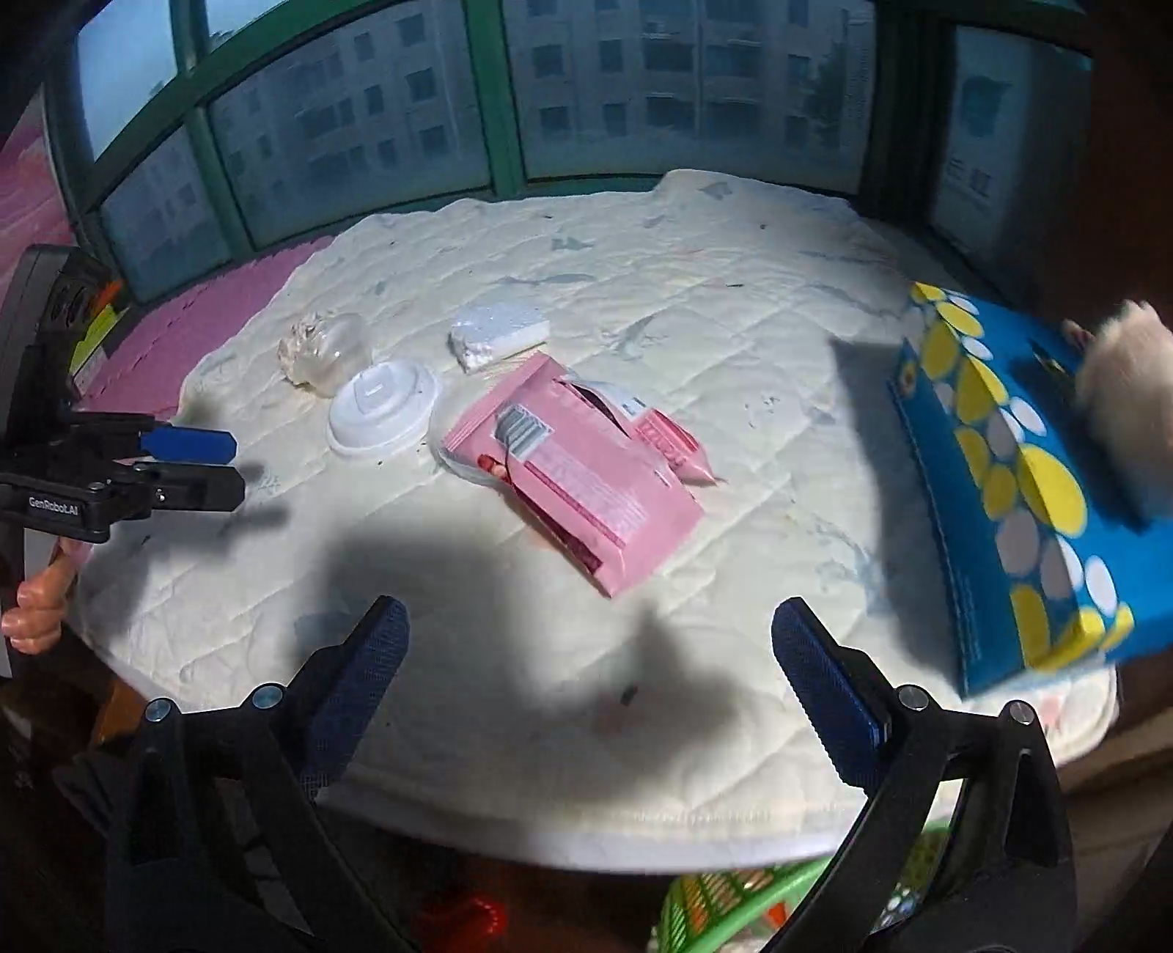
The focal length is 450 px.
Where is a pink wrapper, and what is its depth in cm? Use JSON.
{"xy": [608, 498], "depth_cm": 19.6}
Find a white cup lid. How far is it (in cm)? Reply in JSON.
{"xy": [380, 411], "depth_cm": 26.6}
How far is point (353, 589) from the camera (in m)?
0.20
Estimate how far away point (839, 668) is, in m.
0.07
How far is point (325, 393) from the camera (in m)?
0.30
